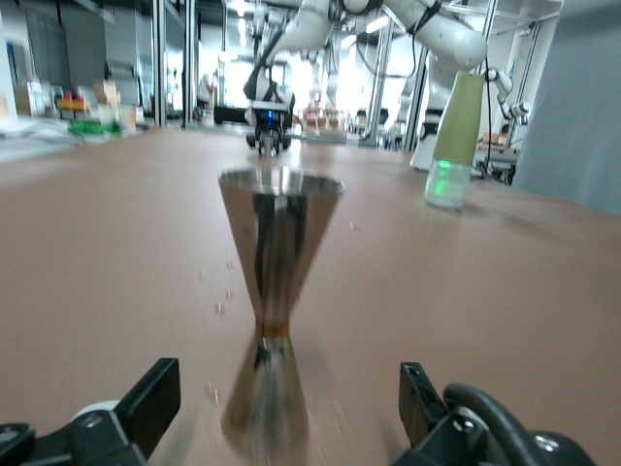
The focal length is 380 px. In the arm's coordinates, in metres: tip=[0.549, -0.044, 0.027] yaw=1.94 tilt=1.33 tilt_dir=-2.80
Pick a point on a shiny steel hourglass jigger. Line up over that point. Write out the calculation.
Shiny steel hourglass jigger: at (277, 301)
Going straight down, the gripper lands at: (289, 379)
Offset right in the image: about -0.007 m
Offset up in the image: about -0.006 m (measured parallel to the ground, though from here the point appears above the landing spot)
Image right, in the arm's axes = (cos(yaw), sin(yaw)) = (cos(1.94), sin(1.94)) = (-0.361, 0.933)
Image up, in the arm's axes = (-sin(yaw), cos(yaw)) = (-0.933, -0.361)
Move = offset right * image right + offset up * image up = -0.007 * (-0.361, 0.933) + (-0.006) * (-0.933, -0.361) = (0.008, -0.004) m
Goal = tip + move = (0.549, -0.044) + (0.008, -0.004) = (0.557, -0.048) m
Distance to move = sqrt(0.008^2 + (-0.004)^2) = 0.009 m
Already lined up (within 0.02 m)? 0.009 < 0.02, so yes
